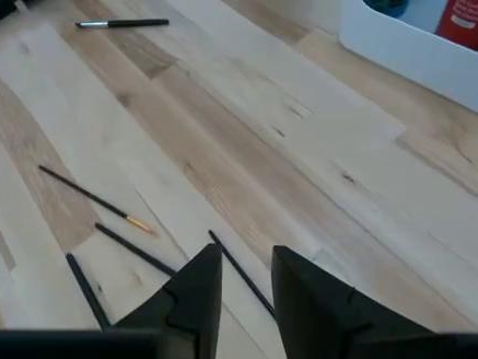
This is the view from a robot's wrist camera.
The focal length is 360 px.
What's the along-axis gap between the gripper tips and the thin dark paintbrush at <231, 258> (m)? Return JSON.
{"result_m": 0.160}
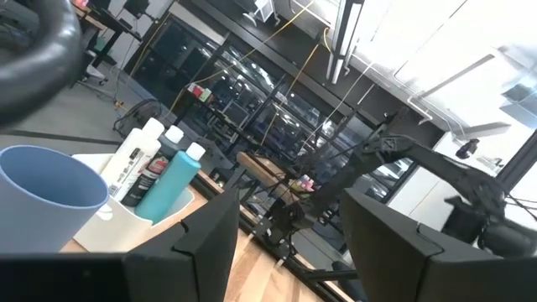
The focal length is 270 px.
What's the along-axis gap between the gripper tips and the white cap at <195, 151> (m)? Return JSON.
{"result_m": 0.357}
